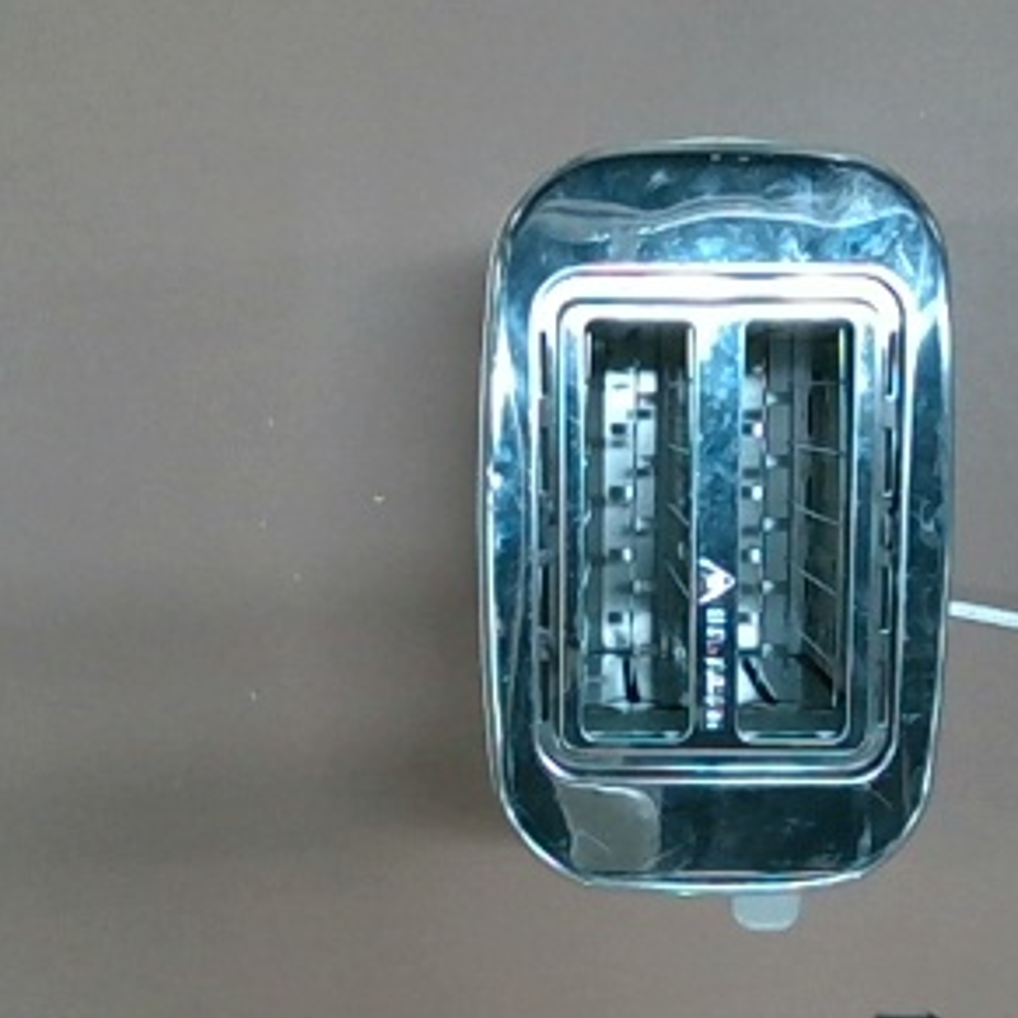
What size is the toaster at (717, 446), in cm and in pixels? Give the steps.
Actual size: about 24.5 cm
Edge pixels: (717, 145), (717, 890)
Apparent size = 890 - 145 = 745 px
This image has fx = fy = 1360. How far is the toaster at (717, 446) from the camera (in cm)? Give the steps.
Distance = focal length * actual size / apparent size = 1360 * 24.5 / 745 = 44.7 cm
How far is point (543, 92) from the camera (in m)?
0.600
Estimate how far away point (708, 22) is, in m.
0.596
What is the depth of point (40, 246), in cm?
61.2
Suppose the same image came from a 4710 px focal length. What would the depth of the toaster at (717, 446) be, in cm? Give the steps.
Distance = focal length * actual size / apparent size = 4710 * 24.5 / 745 = 154.9 cm
